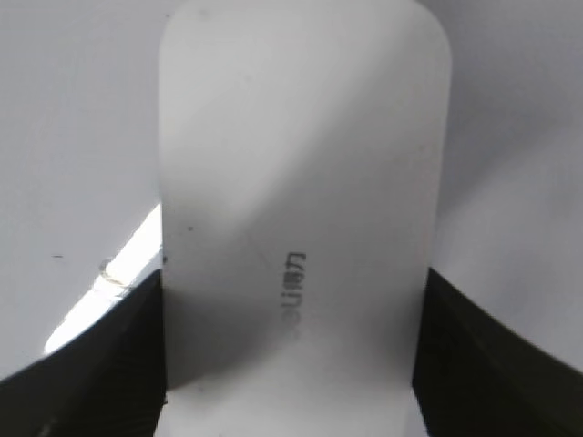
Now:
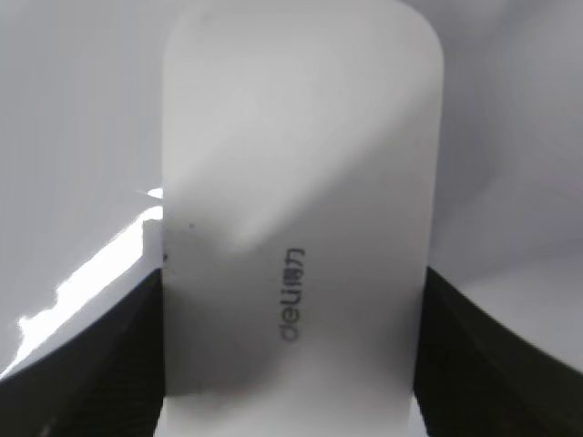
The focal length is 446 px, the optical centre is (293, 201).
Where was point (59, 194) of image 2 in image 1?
out of view
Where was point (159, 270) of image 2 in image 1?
on the gripper
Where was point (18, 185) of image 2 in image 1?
out of view
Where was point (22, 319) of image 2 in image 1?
out of view
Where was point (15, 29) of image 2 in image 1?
out of view
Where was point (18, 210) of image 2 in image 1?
out of view
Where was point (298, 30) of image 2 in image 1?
out of view
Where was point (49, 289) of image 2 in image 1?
out of view
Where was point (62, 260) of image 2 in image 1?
out of view
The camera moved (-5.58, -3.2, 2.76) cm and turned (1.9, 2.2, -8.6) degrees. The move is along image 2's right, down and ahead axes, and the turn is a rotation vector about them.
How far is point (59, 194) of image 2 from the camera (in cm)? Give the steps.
Match in image 1: out of view, so can't triangulate
Depth: about 13.4 cm
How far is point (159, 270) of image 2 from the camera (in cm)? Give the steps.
Match in image 1: it moves with the camera, so can't triangulate
Depth: about 11.4 cm
